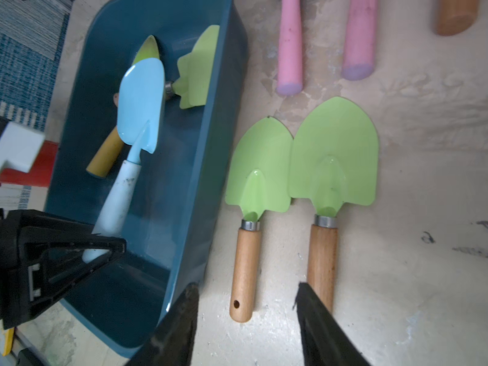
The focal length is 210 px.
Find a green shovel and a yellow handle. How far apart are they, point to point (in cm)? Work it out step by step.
Green shovel: at (335, 146), depth ~ 19.1 cm
Yellow handle: at (248, 238), depth ~ 19.5 cm
Offset in the image plane ~ 11.4 cm
Depth offset = 19.5 - 19.1 = 0.4 cm
Distance = sqrt(offset in the image plane**2 + depth offset**2) = sqrt(11.4**2 + 0.4**2) = 11.4 cm
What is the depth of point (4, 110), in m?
0.487
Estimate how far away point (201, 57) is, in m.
0.262
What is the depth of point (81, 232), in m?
0.212
